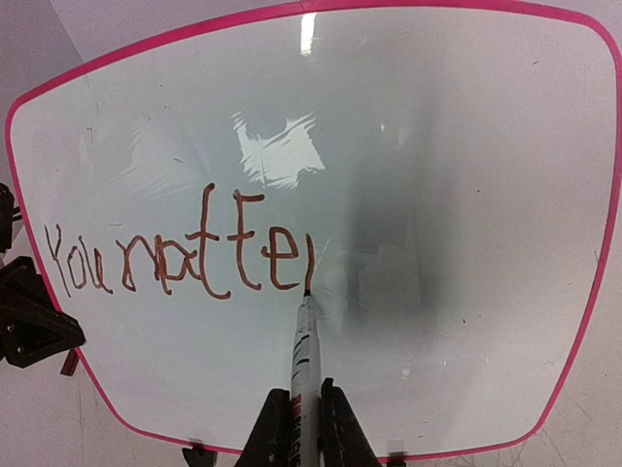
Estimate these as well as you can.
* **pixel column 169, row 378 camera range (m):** 0.20
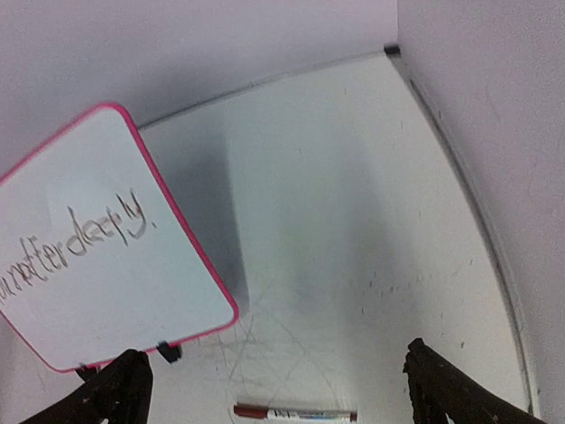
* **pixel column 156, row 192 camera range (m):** 0.28
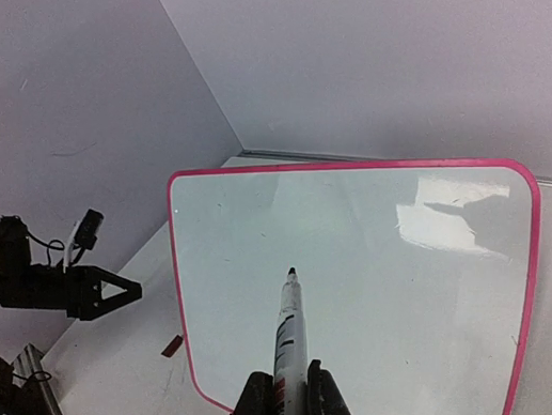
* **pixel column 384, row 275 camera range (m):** 0.25
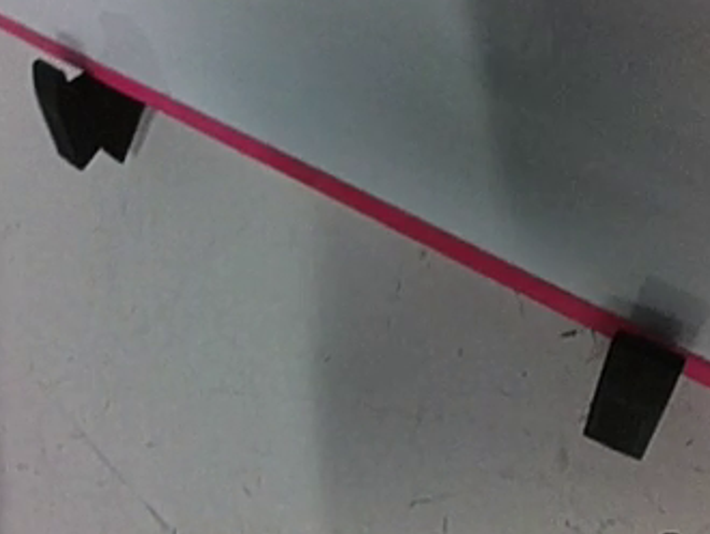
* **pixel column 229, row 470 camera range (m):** 0.19
